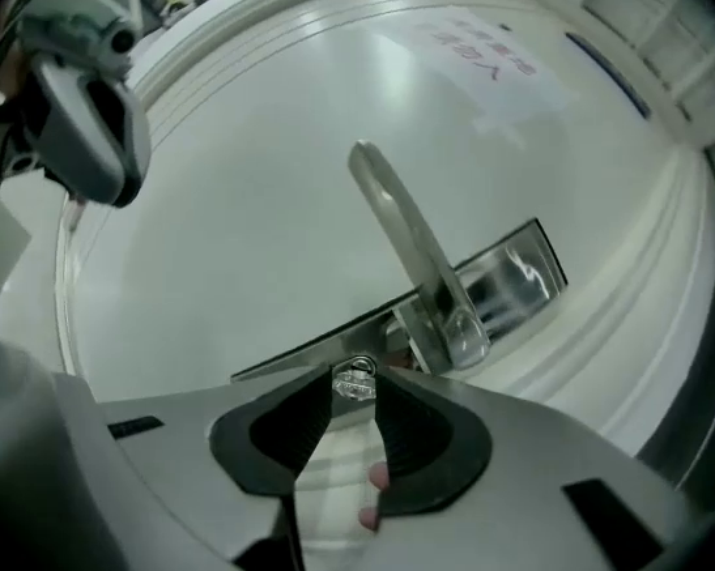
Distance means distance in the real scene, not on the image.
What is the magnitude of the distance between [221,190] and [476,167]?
27.2cm

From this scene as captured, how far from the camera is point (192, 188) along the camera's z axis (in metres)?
0.192

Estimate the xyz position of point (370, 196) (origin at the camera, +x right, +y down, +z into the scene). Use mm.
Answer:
(7, -49, 102)

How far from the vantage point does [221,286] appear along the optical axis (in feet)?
0.596

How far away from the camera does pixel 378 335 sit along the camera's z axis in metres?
0.152

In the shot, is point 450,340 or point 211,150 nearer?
point 450,340

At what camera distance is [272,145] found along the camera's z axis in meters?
0.177

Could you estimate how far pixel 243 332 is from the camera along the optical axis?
177mm

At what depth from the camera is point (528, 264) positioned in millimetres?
138

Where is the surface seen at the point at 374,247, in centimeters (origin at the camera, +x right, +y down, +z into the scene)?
(1.4, -3.2, 16.3)

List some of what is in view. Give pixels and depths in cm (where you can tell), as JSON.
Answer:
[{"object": "small silver key", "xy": [353, 378]}, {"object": "metal lever handle", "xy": [411, 251], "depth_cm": 9.5}, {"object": "shiny lock plate", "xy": [513, 280], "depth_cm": 14.0}]

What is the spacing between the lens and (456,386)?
81 mm

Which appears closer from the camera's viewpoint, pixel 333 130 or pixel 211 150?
pixel 333 130

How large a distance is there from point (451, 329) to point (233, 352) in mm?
199

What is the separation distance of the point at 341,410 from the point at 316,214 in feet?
0.576

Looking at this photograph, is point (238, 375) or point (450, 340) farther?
point (238, 375)

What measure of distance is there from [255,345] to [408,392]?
0.501ft

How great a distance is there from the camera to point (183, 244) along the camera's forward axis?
19.1 cm
